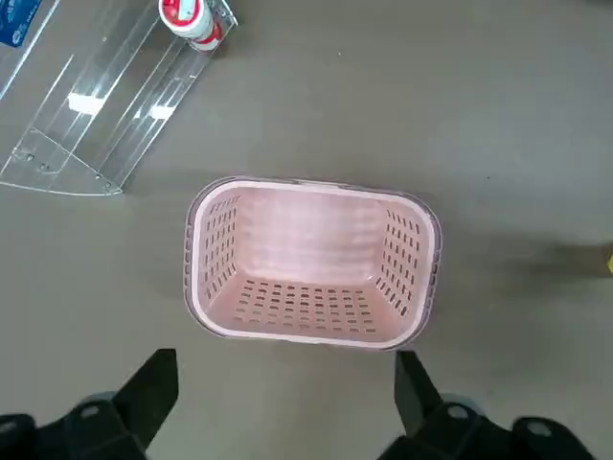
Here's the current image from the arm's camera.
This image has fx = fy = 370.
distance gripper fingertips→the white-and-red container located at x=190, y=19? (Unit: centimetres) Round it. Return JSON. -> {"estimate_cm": 43}
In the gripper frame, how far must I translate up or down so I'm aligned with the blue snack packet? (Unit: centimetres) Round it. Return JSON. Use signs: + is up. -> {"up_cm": 22}
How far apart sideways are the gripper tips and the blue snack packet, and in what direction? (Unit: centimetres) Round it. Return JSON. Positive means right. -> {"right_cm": -27}
